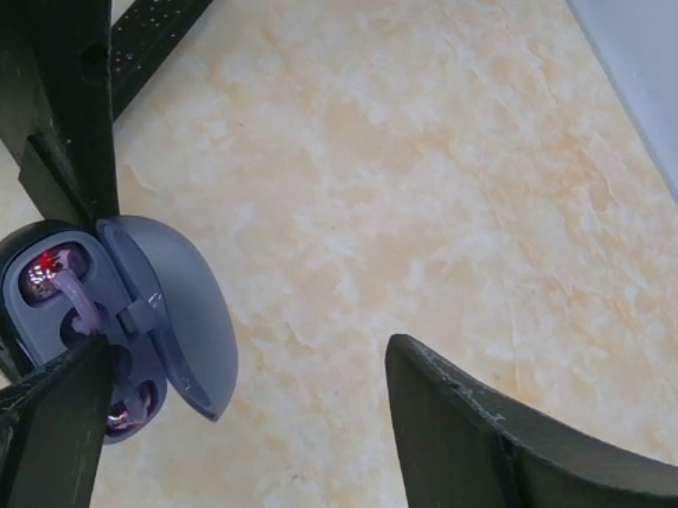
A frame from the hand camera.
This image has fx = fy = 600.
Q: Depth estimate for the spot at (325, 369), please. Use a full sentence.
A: The camera is separated from the spot at (325, 369) by 40.9 cm.
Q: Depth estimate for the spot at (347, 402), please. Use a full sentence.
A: The camera is separated from the spot at (347, 402) by 41.0 cm.
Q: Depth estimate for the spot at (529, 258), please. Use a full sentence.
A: The camera is separated from the spot at (529, 258) by 50.6 cm.
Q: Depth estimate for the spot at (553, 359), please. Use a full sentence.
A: The camera is separated from the spot at (553, 359) by 49.0 cm.
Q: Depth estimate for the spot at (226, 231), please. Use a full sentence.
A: The camera is separated from the spot at (226, 231) by 40.4 cm.
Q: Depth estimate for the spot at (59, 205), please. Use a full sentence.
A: The camera is separated from the spot at (59, 205) by 15.0 cm.
